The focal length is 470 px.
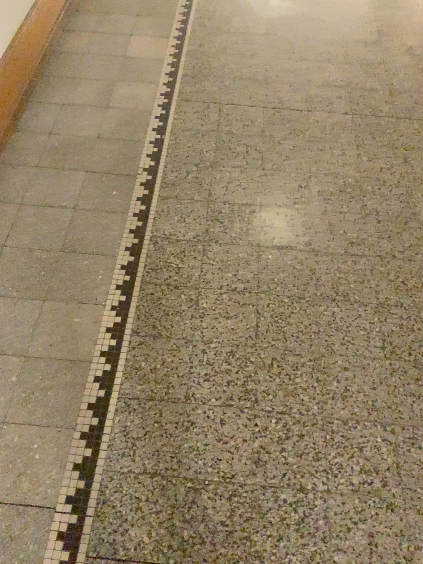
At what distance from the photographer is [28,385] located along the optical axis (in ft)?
4.52

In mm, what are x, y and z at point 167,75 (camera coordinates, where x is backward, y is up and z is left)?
(-2271, 981, 210)

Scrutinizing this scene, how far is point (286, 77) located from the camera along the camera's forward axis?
2.30 m

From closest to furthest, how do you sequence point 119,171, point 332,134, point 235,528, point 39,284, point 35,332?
point 235,528 < point 35,332 < point 39,284 < point 119,171 < point 332,134

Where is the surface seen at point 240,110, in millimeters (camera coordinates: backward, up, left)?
(-2141, 763, -136)

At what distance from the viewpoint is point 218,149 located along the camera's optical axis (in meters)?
1.98

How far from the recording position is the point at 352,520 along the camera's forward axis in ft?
3.95

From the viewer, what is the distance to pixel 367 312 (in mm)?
1551

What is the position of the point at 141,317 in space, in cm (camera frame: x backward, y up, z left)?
(-152, -13, 23)

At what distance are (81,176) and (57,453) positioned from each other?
1069mm

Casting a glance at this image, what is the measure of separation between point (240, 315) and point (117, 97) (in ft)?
4.15

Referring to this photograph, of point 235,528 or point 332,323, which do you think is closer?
point 235,528

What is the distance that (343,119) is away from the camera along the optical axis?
2.13 metres

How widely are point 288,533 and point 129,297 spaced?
836 millimetres

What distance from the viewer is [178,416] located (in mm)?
1338

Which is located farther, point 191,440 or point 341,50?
point 341,50

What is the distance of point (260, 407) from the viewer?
136 cm

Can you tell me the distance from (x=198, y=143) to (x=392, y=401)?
50.1 inches

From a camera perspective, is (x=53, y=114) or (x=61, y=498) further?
(x=53, y=114)

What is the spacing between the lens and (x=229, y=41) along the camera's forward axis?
96.6 inches

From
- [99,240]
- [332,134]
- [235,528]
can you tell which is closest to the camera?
[235,528]

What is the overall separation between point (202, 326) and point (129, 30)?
5.88 feet

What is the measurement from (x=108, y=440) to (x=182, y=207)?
90 centimetres
